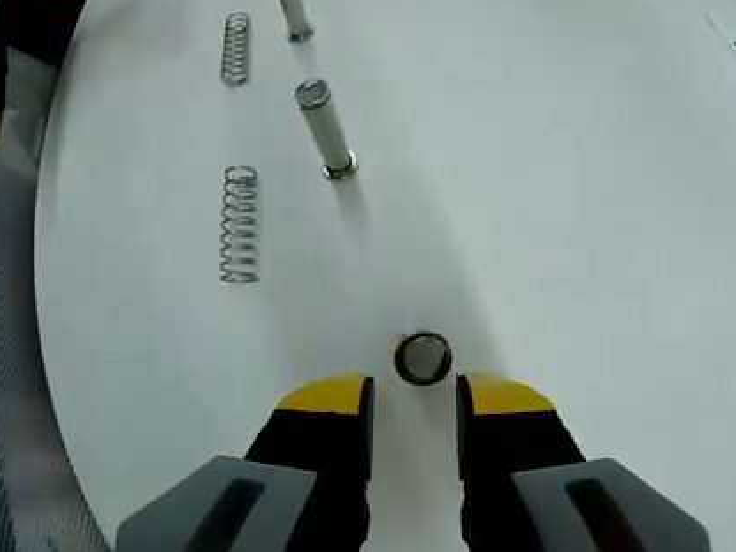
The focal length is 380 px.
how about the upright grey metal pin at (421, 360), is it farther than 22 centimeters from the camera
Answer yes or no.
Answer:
no
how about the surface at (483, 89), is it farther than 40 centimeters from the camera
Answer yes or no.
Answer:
no
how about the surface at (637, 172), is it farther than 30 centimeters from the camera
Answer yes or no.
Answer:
no
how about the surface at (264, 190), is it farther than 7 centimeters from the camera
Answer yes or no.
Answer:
yes
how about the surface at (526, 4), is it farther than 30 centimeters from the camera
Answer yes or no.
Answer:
no
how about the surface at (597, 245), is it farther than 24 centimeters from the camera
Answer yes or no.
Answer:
no
